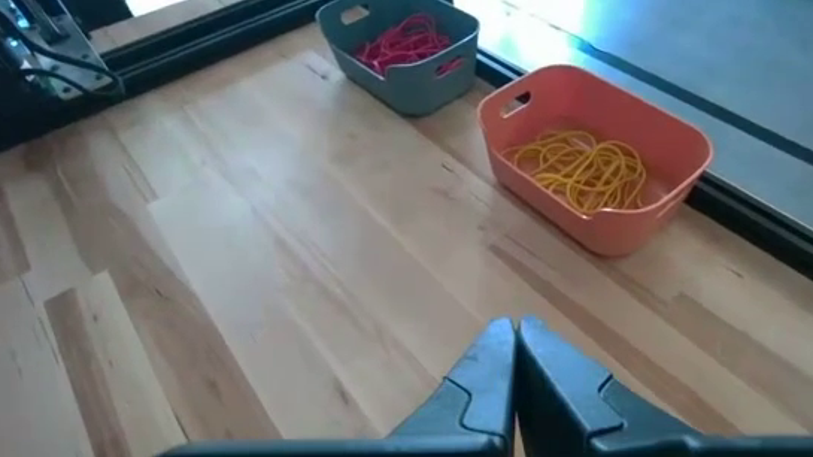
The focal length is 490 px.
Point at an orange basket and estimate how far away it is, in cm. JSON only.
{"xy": [592, 156], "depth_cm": 36.8}
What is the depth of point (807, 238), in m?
0.321
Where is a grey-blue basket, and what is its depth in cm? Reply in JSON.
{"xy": [397, 45], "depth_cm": 46.8}
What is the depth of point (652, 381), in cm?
28.5
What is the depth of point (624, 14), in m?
2.223
